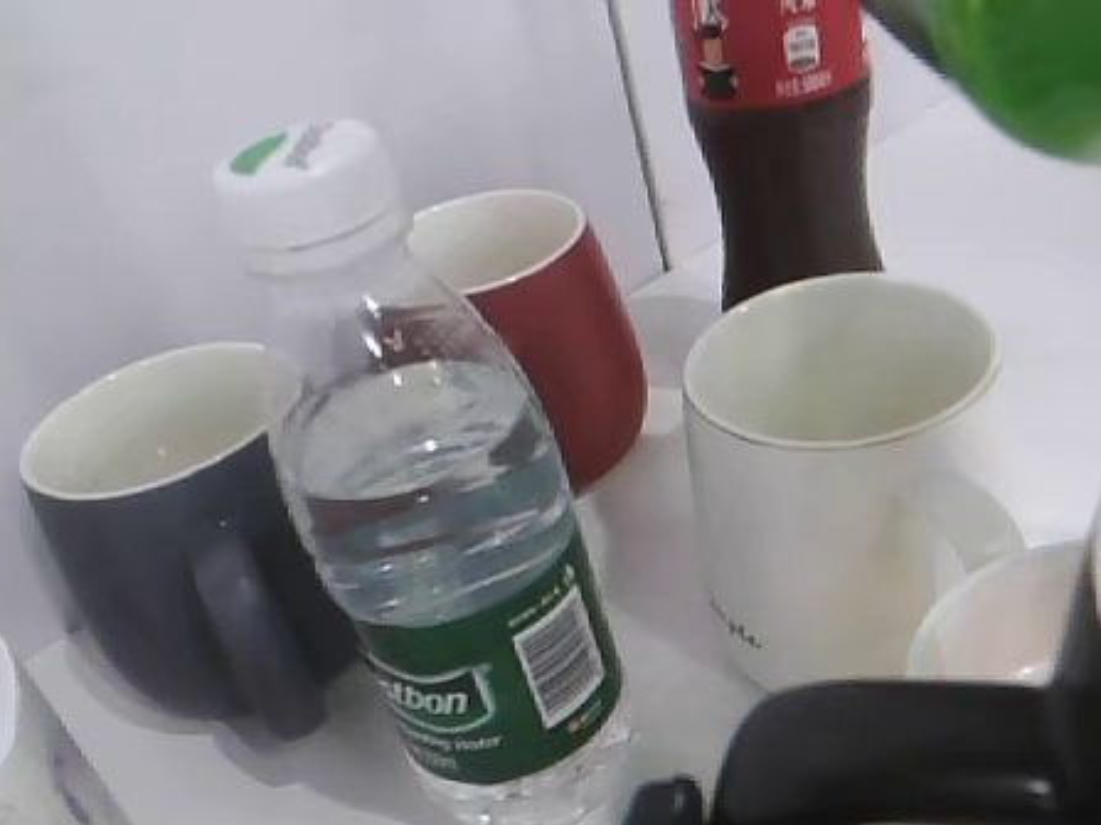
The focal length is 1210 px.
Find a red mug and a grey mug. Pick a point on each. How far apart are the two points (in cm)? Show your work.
Red mug: at (535, 294), depth ≈ 39.1 cm
Grey mug: at (153, 530), depth ≈ 31.7 cm
Difference in the image plane ≈ 11.7 cm
Depth difference = 39.1 − 31.7 = 7.4 cm
Distance = √(difference in the image plane² + depth difference²) = √(11.7² + 7.4²) = 13.8 cm
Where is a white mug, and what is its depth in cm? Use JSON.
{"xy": [833, 469], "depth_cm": 27.8}
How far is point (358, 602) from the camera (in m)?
0.26
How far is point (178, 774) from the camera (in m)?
0.35
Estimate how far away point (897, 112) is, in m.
0.64
